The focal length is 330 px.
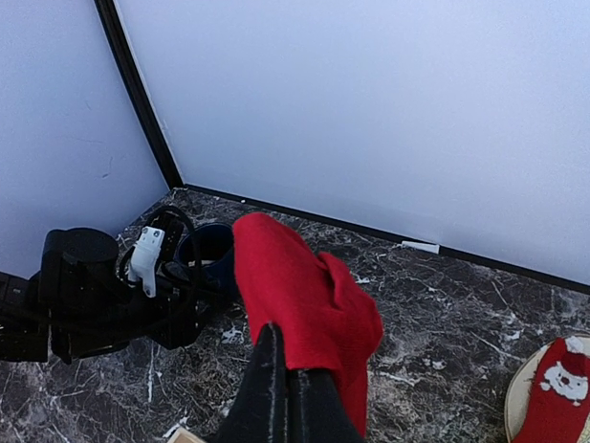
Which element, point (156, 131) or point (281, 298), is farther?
point (156, 131)

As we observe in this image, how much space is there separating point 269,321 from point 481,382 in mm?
340

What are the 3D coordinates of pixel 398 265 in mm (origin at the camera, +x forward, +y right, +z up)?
(451, 148, -62)

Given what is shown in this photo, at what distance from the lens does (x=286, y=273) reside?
101 millimetres

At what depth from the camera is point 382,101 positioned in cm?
39.8

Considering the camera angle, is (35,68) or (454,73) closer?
(454,73)

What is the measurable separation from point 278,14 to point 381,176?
0.275 metres

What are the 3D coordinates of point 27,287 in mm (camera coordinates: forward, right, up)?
(236, -255, -63)

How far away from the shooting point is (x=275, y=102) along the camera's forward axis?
492 millimetres

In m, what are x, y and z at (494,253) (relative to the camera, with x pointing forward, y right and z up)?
(0.432, 0.302, -0.047)

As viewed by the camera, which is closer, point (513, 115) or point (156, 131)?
point (513, 115)

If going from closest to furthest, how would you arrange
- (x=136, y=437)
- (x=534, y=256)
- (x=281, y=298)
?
1. (x=281, y=298)
2. (x=136, y=437)
3. (x=534, y=256)

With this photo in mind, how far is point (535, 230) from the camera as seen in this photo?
0.370 m

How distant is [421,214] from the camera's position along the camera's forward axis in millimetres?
475

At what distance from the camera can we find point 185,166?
752mm

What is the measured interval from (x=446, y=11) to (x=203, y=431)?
0.538 metres

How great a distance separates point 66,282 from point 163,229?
13.2cm

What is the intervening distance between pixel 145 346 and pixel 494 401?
1.484 feet

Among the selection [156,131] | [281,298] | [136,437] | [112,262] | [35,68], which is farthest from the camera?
[156,131]

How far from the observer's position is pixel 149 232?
342 mm

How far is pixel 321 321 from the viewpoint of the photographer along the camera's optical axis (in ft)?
0.273

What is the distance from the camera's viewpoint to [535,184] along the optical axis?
0.339m

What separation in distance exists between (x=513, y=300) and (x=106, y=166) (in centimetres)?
79.9
